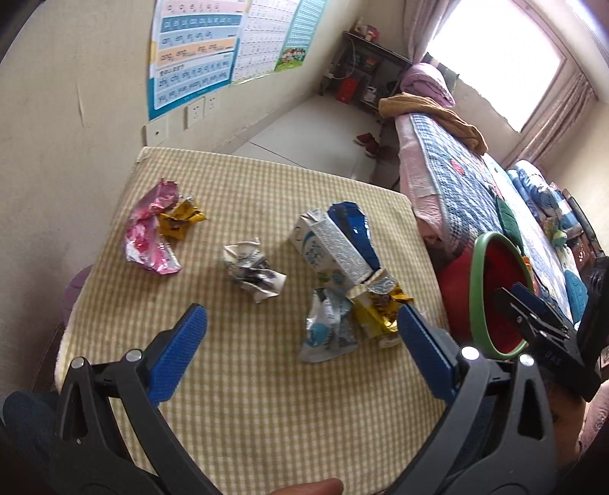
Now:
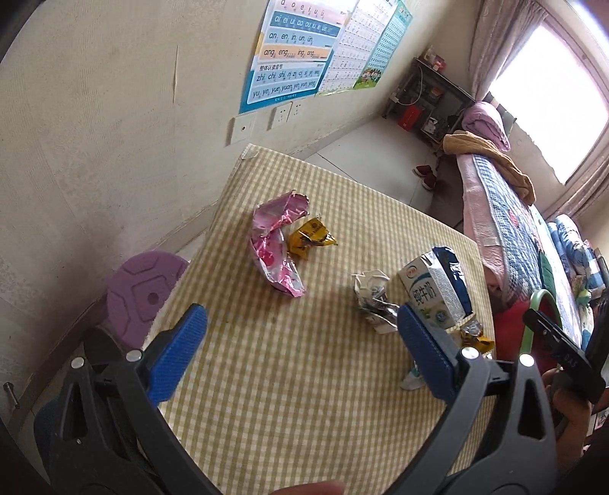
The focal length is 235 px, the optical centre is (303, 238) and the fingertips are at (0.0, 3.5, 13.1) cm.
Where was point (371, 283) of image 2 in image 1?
[239, 251]
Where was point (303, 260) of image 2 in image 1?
[180, 241]
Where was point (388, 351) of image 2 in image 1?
[277, 321]
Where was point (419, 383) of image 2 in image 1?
[323, 355]
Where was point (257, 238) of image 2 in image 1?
[130, 229]
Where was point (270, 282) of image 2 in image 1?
[144, 266]
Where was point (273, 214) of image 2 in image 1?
[145, 204]
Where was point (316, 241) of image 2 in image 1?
[182, 220]
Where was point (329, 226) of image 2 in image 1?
[210, 205]
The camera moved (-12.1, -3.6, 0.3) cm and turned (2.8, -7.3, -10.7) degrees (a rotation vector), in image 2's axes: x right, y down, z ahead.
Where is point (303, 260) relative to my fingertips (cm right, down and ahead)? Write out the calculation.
Match in image 1: (180, 241)
Lens distortion: too large to triangulate
Depth by eye ≈ 29.0 cm
Right of the camera ≈ 0.1 cm
Down from the camera ≈ 2.6 cm
From the fingertips = (right, down, depth) − fingertips = (0.1, 2.6, 29.0) − (0.0, 3.5, 13.1) = (0.1, -0.9, 15.9) cm
Between the fingers? no
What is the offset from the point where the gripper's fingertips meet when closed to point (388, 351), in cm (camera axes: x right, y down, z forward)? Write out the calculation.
Match in image 1: (277, 321)
Lens distortion: too large to triangulate
Depth by eye ≈ 25.6 cm
Right of the camera ≈ 10.7 cm
Down from the camera ≈ 14.1 cm
From the fingertips = (right, down, depth) − fingertips = (10.7, 14.1, 25.6) − (0.0, 3.5, 13.1) = (10.7, 10.6, 12.5) cm
Between the fingers? no
